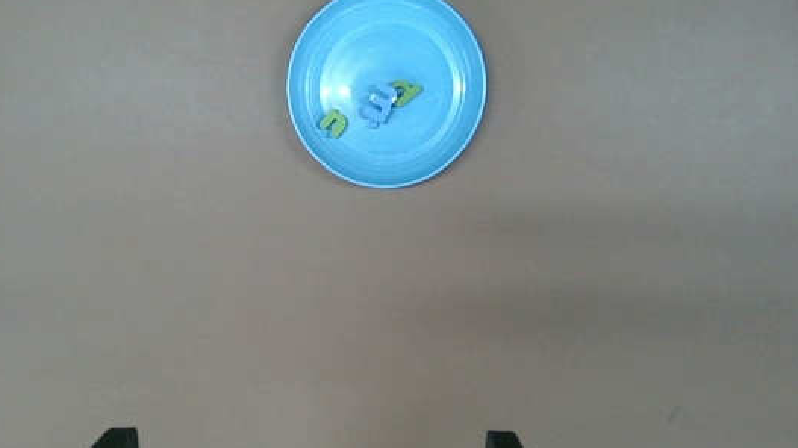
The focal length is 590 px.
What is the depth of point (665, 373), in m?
0.653
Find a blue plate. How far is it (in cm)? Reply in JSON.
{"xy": [385, 76], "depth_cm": 60.5}
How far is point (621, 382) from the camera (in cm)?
65.7
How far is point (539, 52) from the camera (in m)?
0.599
